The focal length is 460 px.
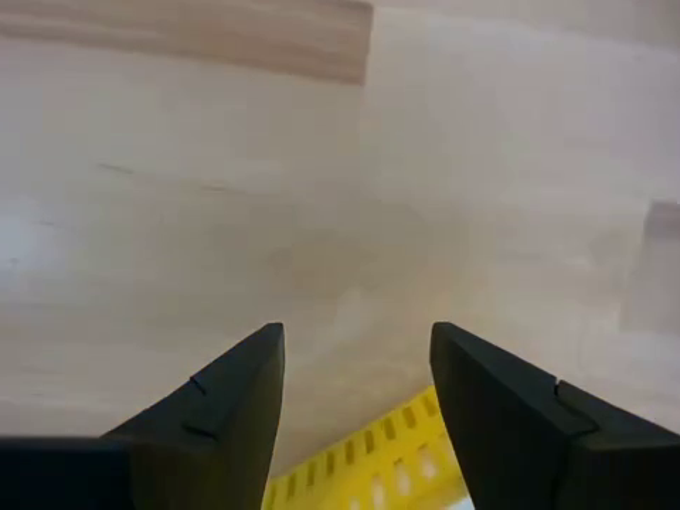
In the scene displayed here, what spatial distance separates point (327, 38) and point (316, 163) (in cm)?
3.5

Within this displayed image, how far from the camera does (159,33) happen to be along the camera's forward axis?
4.99 inches

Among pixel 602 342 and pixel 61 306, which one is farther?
pixel 602 342

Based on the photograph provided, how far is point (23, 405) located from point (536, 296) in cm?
17.1

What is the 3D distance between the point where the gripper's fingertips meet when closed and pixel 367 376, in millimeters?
47

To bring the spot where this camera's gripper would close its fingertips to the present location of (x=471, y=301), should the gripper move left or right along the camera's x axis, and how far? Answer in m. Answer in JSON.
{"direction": "right", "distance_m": 0.037}

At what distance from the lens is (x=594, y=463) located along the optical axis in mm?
53

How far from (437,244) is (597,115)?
0.204ft

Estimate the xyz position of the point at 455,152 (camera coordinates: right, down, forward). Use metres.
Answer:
(0.035, -0.031, 0.141)

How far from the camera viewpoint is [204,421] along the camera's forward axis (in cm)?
6.0

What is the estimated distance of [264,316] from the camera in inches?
5.68

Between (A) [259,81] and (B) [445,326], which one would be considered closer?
(B) [445,326]

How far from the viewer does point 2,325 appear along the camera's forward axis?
13.7 cm

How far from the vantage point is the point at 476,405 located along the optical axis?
82 millimetres

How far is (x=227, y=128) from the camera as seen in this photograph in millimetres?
133

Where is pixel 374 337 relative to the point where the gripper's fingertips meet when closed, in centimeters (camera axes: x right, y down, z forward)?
(0.6, 0.7, 4.0)

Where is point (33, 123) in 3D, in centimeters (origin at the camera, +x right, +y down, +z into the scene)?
(-8.9, -3.8, 12.7)

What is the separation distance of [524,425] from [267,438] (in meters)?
0.046

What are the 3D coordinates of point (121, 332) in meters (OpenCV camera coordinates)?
(-0.069, 0.024, 0.141)

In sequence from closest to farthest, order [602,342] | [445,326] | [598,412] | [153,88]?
[598,412], [445,326], [153,88], [602,342]

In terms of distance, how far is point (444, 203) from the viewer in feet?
0.471

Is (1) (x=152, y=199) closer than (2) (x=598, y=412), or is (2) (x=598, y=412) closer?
(2) (x=598, y=412)

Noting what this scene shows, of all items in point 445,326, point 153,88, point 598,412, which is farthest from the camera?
point 153,88

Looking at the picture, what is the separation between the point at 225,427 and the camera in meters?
0.061

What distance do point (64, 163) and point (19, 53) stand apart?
0.105 ft

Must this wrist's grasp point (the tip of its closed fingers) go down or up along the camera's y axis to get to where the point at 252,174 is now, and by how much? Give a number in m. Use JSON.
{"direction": "up", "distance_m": 0.044}
